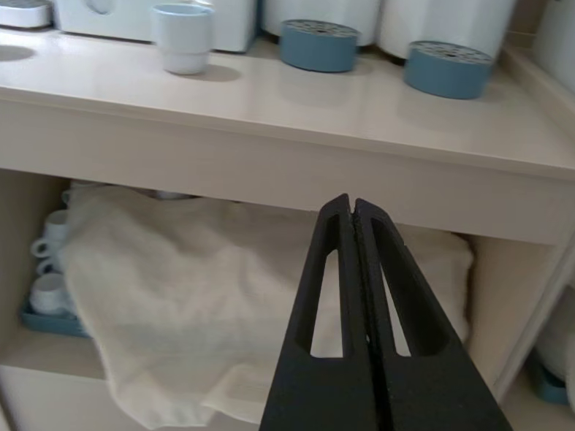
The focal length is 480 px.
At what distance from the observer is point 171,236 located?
2.758 feet

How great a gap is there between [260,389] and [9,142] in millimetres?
506

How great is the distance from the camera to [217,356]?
837 mm

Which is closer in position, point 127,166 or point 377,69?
point 127,166

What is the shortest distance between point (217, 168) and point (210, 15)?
202 mm

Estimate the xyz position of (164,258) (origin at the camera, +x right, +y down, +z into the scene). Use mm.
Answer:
(-208, 73, 819)

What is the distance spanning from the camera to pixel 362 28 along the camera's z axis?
0.794m

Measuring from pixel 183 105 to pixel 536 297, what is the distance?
1.674 feet

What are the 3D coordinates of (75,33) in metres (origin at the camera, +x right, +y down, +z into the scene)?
(-0.321, -0.276, 0.746)

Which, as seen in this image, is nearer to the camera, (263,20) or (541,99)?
(541,99)

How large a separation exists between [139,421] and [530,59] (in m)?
0.936

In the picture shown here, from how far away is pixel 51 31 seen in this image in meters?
0.743

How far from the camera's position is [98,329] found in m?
0.805

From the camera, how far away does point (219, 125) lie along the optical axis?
52.8 cm

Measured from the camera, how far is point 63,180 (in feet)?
3.166

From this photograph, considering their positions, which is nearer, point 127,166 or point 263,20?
point 127,166

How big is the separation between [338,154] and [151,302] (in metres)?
0.457

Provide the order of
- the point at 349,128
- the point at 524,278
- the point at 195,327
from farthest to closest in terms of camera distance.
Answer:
the point at 195,327, the point at 524,278, the point at 349,128

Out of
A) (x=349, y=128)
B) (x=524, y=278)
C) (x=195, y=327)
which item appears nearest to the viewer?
(x=349, y=128)

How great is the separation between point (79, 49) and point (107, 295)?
39.2 cm

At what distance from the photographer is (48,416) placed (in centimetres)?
87.9

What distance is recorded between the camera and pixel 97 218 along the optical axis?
85.4 cm

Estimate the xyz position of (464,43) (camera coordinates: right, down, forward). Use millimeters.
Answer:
(276, -268, 735)
